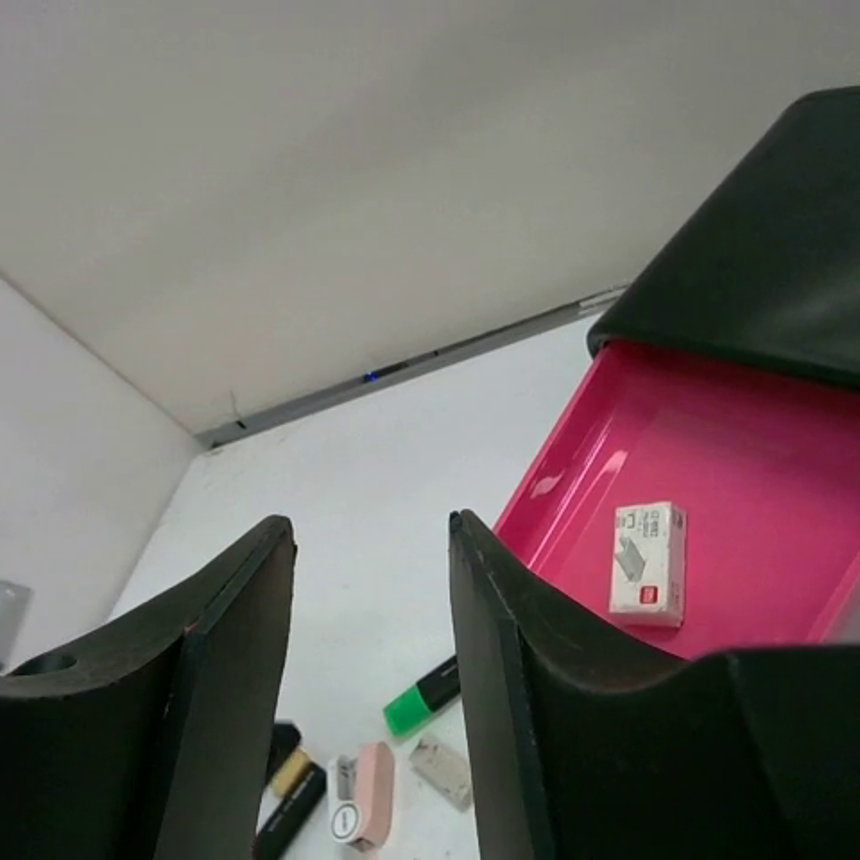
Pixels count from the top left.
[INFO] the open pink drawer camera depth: 32.7 centimetres
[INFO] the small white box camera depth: 32.6 centimetres
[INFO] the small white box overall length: 5.6 centimetres
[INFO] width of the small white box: 3.2 centimetres
